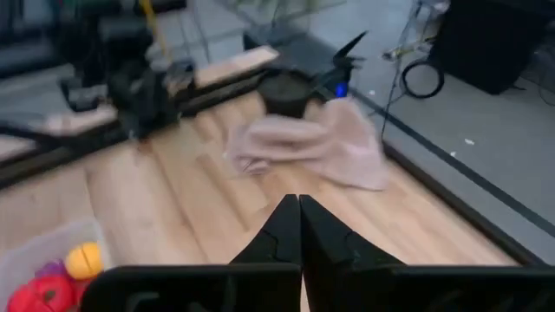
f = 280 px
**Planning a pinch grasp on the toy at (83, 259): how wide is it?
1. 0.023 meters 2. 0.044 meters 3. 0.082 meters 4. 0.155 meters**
2

